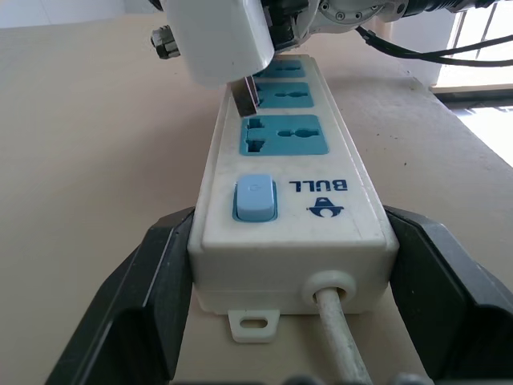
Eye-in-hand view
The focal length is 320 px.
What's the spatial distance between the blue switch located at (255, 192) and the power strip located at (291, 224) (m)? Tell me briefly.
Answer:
roughly 0.014 m
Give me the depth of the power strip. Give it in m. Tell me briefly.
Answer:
Somewhere near 0.088 m.
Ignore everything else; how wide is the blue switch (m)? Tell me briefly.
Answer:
Probably around 0.011 m.
